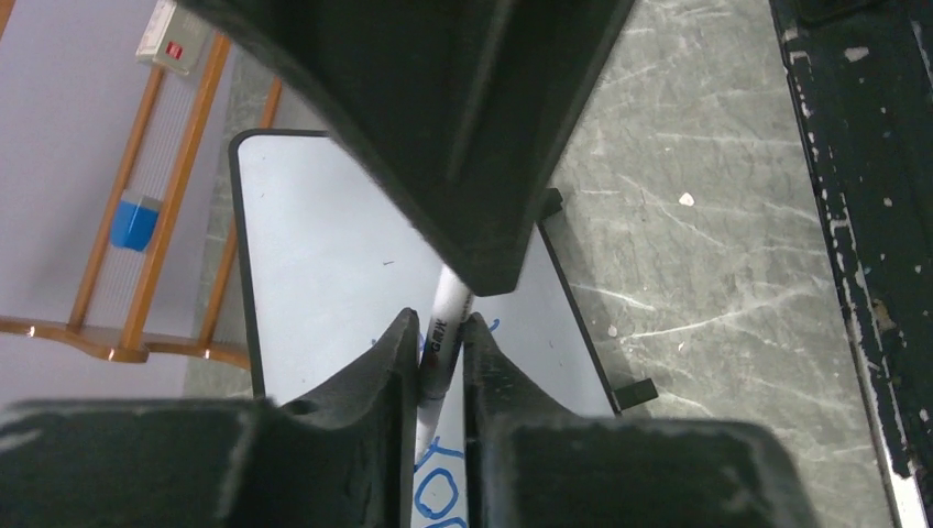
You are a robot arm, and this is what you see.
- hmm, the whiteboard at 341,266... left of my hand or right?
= left
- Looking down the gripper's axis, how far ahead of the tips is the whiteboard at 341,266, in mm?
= 99
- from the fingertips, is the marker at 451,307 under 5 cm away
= yes
